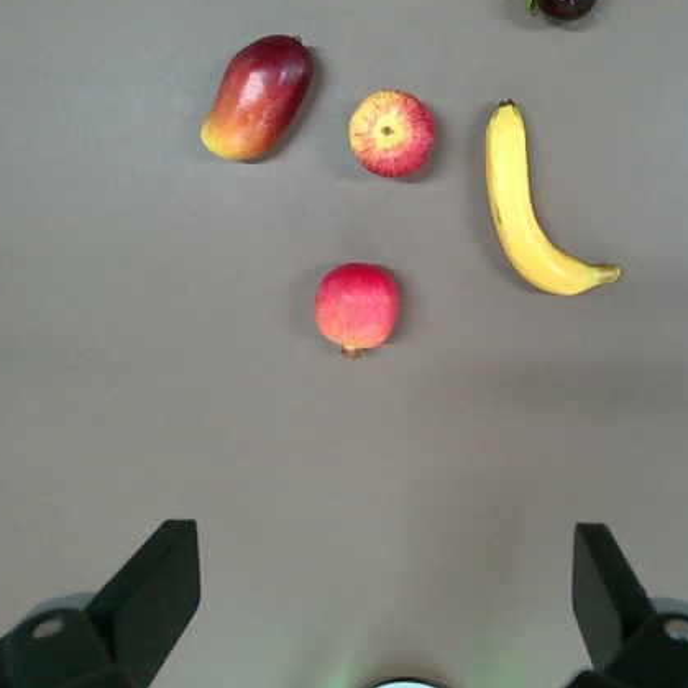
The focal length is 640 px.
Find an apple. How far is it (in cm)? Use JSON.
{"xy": [393, 127], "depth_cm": 52.8}
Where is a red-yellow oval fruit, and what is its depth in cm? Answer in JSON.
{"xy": [268, 74], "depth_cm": 52.9}
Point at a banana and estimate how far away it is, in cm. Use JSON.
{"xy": [549, 268], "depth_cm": 57.4}
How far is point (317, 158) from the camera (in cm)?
59.6
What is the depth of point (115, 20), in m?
0.574
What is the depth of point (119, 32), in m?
0.576
